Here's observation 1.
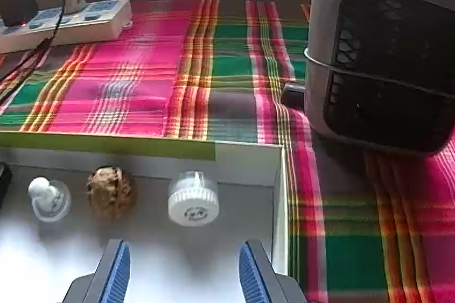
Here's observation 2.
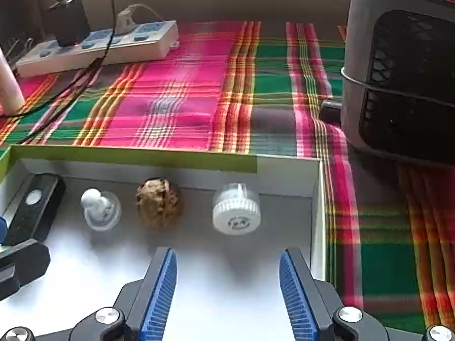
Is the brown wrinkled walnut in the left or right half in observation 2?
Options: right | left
left
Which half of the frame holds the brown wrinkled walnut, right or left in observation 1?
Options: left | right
left
